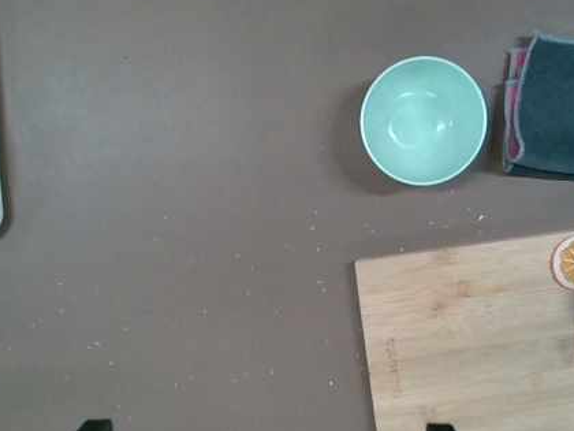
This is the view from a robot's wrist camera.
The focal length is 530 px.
[request] From this vantage point, how far off is the spot at pixel (x=413, y=393)?
[reply] 56.4 cm.
[request] Straight-line distance, the spot at pixel (x=43, y=75) to the spot at pixel (x=413, y=393)?
[reply] 52.3 cm.
[request] Quick one: depth of the spot at pixel (x=56, y=246)?
[reply] 58.8 cm.
[request] depth from camera for the spot at pixel (x=43, y=75)
[reply] 57.6 cm.
[request] What is the depth value of the spot at pixel (x=529, y=17)?
[reply] 54.5 cm.
[request] What distance is there between the spot at pixel (x=56, y=246) and the spot at pixel (x=529, y=17)?
[reply] 56.0 cm.
[request] Find the depth of the spot at pixel (x=340, y=185).
[reply] 56.6 cm.
